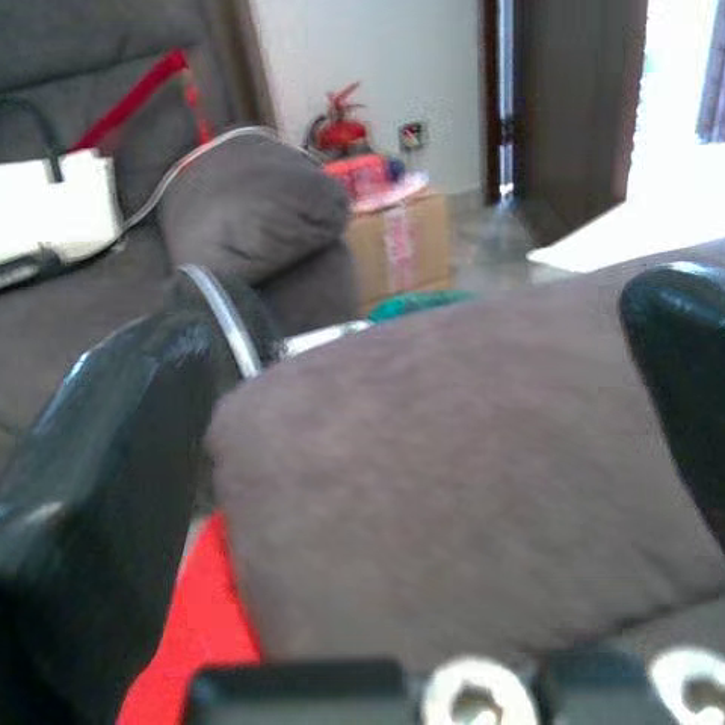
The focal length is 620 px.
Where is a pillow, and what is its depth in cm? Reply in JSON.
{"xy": [254, 207], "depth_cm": 88.2}
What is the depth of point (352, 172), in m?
1.18
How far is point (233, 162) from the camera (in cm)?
102.0
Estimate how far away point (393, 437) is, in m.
0.41
